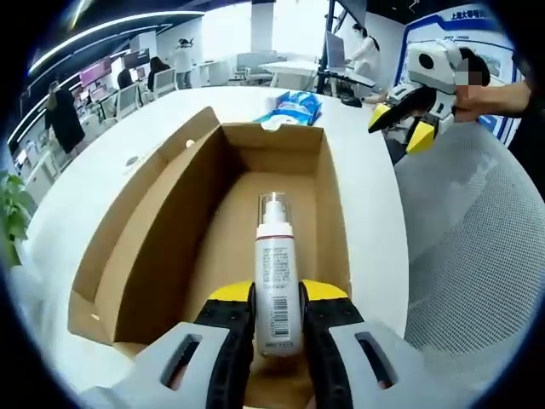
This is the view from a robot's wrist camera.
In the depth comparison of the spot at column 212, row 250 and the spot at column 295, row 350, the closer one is the spot at column 295, row 350.
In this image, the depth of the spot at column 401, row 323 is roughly 14.3 cm.
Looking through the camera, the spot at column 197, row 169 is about 19.9 cm away.
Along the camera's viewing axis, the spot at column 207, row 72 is 331.7 cm out.
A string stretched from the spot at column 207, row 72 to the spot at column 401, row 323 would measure 499.9 cm.
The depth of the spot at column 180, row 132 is 26.4 cm.
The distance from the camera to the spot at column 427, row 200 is 22.7 cm.
